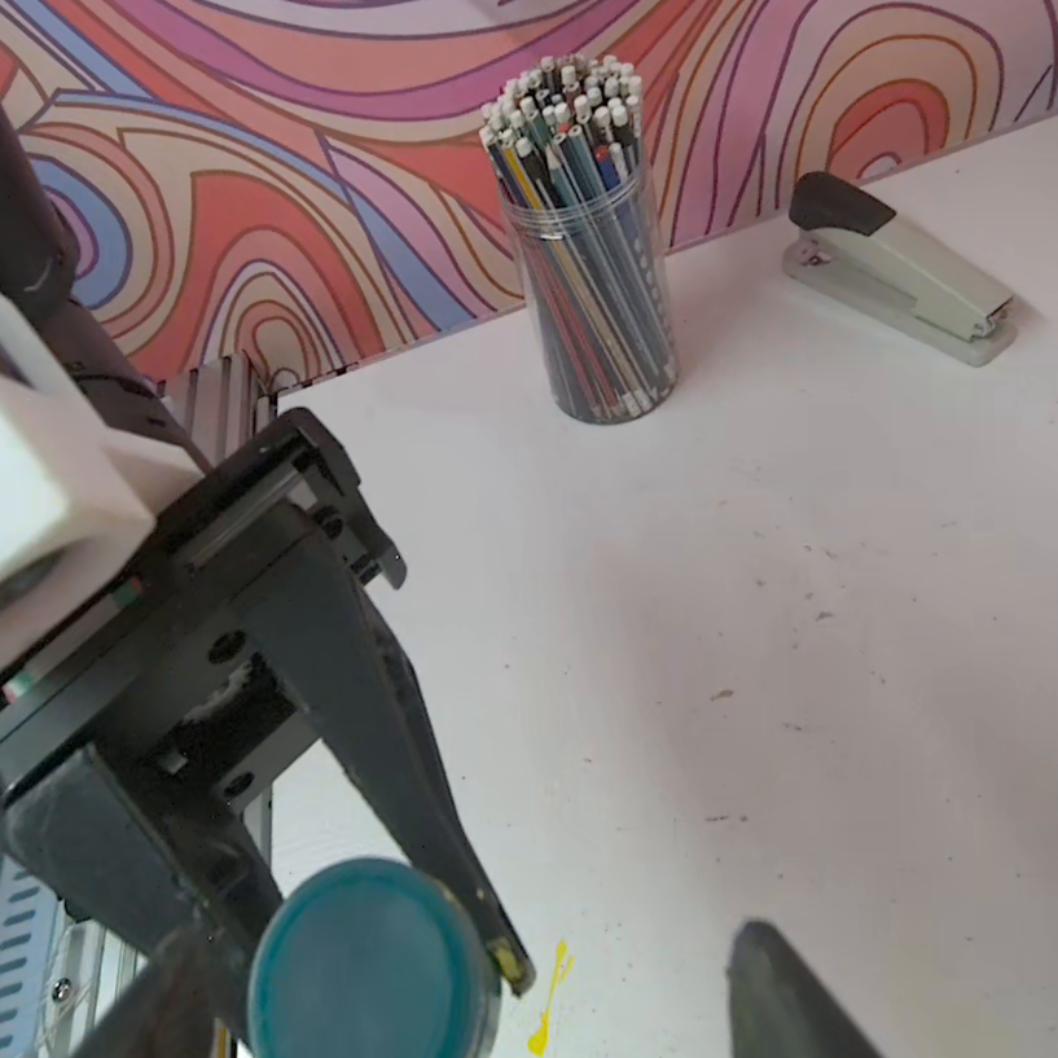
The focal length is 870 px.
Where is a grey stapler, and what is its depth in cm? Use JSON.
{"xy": [876, 266], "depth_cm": 52.2}
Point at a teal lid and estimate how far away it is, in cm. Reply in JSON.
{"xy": [376, 988], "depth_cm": 12.3}
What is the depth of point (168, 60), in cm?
58.4
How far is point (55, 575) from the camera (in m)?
0.11
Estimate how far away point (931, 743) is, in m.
0.38
